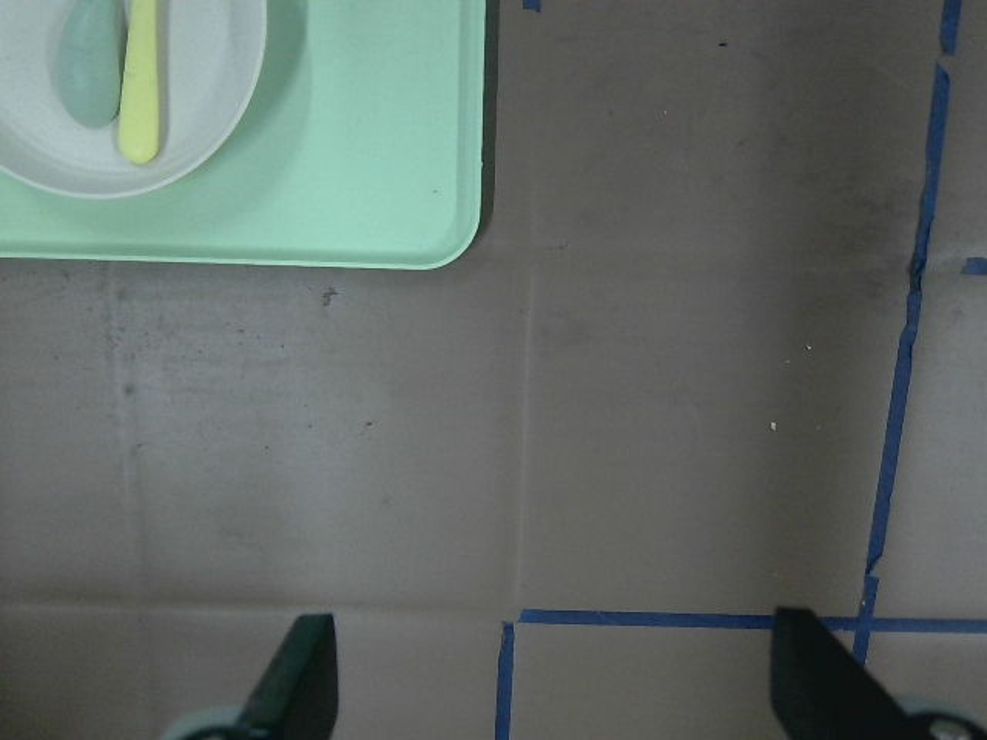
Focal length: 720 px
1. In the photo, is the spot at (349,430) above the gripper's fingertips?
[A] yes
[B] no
A
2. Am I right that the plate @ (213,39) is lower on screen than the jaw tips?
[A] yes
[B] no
B
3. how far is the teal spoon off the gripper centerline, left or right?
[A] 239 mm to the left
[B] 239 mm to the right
A
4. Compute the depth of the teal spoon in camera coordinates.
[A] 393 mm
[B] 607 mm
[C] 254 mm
A
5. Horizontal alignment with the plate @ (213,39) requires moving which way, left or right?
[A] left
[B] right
A
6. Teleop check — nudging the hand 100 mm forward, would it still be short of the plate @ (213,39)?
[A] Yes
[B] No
A
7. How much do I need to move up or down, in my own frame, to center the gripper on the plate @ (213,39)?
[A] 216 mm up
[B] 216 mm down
A
